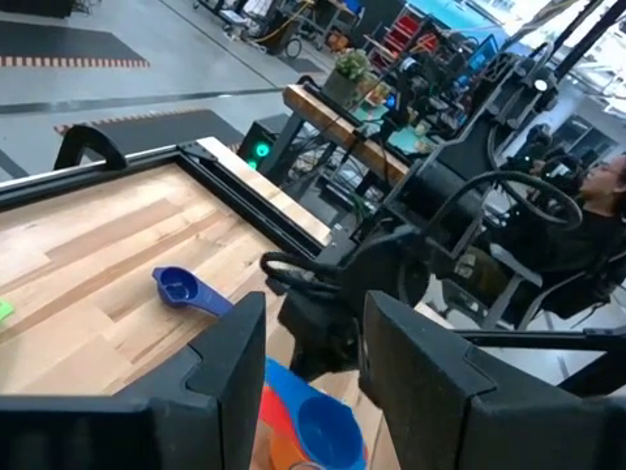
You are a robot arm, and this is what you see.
the person near (617, 196) observed depth:
1.7 meters
pixel (103, 90) depth from viewpoint:
2.6 meters
camera range to pixel (223, 125):
3.3 meters
lens-to-pixel (539, 107) distance:
0.5 meters
